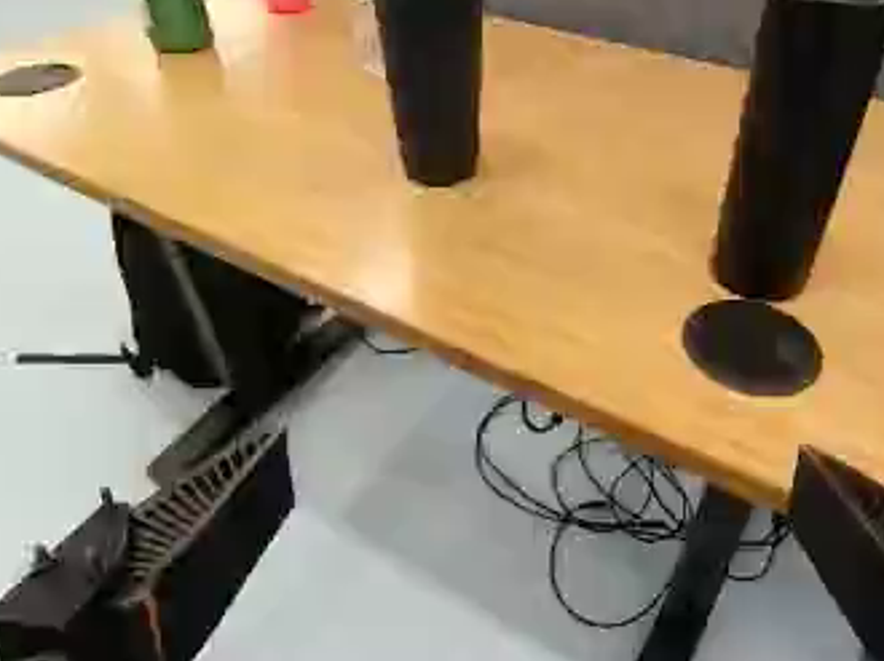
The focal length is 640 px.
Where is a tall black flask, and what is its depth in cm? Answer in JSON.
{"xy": [813, 111], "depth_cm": 38.0}
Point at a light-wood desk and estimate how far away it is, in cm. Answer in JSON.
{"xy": [301, 218], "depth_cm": 53.8}
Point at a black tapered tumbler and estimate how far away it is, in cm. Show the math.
Position in the image: (429, 86)
Opposite edges: (387, 73), (480, 73)
Span in pixels = 480 − 387 = 93 px
Physical span ≈ 7.6 cm
Distance = focal length × physical span / span in pixels = 640 × 7.6 / 93 = 52.3 cm
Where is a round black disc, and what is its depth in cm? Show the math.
Position in the image: (751, 346)
Opposite edges: (684, 349), (821, 349)
Span in pixels = 821 − 684 = 137 px
Physical span ≈ 9.4 cm
Distance = focal length × physical span / span in pixels = 640 × 9.4 / 137 = 43.9 cm
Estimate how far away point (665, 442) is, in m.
0.379
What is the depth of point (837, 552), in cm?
15.3
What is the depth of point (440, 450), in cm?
119.3
